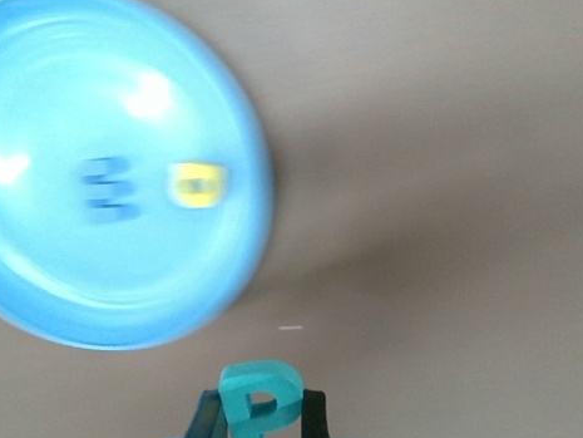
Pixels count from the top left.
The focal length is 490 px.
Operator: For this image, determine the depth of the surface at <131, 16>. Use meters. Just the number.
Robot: 0.237
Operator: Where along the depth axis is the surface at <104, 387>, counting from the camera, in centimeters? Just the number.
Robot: 32.7
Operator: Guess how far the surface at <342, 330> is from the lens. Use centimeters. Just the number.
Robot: 30.4
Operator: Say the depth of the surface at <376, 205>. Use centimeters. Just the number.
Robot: 28.0
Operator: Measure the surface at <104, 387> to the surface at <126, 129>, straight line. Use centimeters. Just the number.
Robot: 17.7
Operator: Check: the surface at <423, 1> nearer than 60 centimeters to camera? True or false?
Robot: true
